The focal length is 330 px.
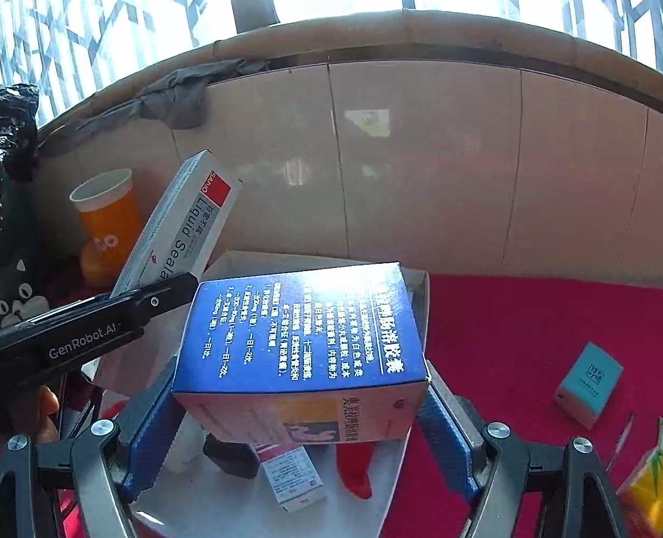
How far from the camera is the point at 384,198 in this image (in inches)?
13.93

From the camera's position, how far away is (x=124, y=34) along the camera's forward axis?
42.4cm

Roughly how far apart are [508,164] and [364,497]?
1.096ft

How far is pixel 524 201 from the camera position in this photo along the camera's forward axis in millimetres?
321

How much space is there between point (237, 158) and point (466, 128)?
0.253m

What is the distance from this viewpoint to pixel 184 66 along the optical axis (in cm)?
31.1

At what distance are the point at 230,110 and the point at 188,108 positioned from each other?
0.158 ft

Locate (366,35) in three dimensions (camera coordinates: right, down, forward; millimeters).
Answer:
(44, -249, 282)

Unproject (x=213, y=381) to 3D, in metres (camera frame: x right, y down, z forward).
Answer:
(-0.035, 0.033, 0.088)

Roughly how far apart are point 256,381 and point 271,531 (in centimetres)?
17.5

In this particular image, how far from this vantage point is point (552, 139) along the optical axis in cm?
27.4

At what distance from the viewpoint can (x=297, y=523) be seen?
0.583ft

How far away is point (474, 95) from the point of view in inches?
10.67

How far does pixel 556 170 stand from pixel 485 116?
106 millimetres

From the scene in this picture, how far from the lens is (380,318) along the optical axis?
0.100 m

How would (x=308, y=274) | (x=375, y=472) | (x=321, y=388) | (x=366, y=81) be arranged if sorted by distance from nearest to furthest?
(x=321, y=388), (x=308, y=274), (x=375, y=472), (x=366, y=81)

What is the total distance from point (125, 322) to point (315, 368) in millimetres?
90

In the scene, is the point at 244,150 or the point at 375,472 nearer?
the point at 375,472

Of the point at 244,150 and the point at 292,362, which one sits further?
the point at 244,150

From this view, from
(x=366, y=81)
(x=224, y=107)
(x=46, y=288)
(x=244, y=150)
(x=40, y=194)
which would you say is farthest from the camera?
(x=40, y=194)

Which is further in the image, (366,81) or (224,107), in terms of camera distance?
(224,107)

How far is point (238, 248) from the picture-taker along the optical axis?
0.424m

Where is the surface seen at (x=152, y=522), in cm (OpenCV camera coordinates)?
(-13.5, 20.0, 16.8)
